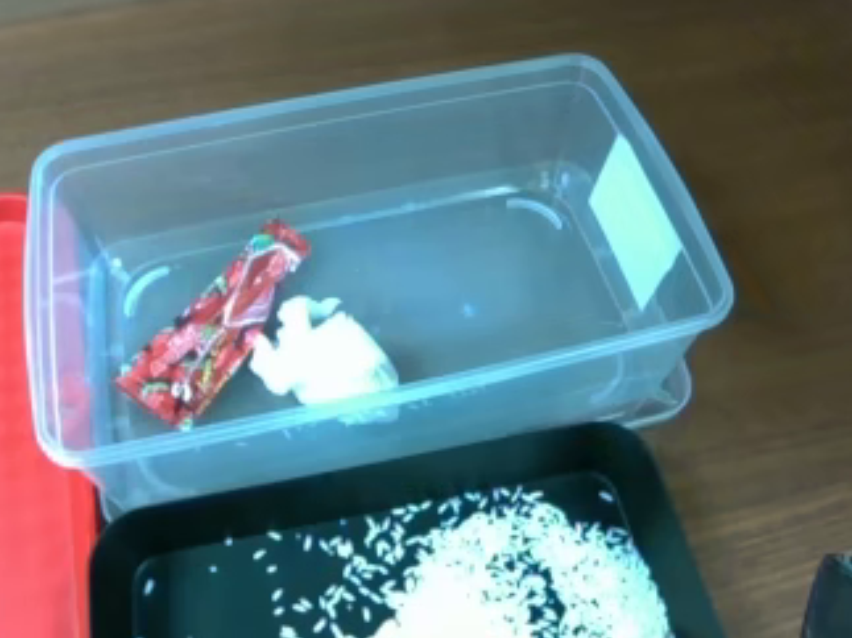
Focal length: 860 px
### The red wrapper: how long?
13.0 cm end to end.

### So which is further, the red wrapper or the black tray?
It's the red wrapper.

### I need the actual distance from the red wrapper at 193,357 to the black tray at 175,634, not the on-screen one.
Straight line: 13.9 cm.

